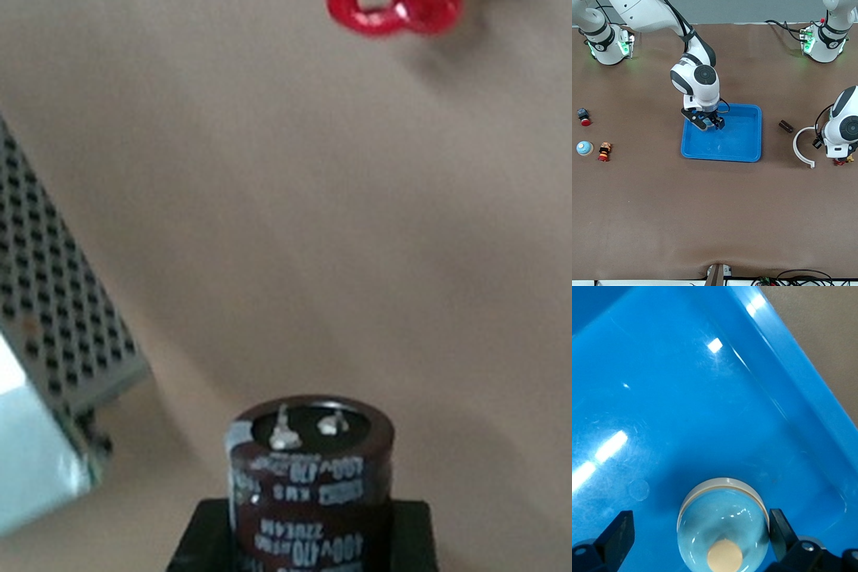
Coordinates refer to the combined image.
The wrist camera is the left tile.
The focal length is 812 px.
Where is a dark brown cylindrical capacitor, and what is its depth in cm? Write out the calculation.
Pixel: (309, 543)
Edge pixels: (237, 543), (389, 543)
Apparent size = 389 − 237 = 152 px
Actual size ≈ 2.7 cm
Distance = focal length × actual size / apparent size = 812 × 2.7 / 152 = 14.4 cm
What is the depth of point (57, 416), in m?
0.190
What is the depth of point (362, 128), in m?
0.184
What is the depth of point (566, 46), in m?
0.165
